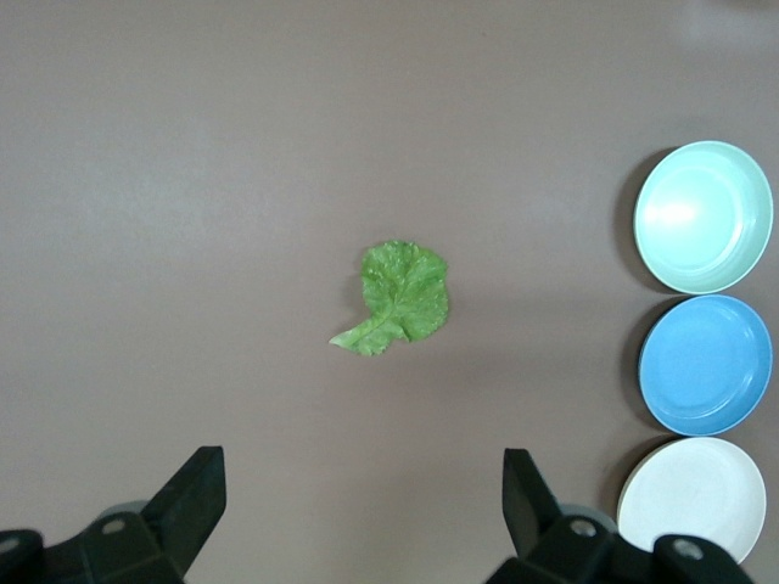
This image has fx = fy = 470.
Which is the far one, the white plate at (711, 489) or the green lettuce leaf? The white plate.
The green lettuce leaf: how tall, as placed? 1.9 cm.
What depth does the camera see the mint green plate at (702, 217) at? 62.8 cm.
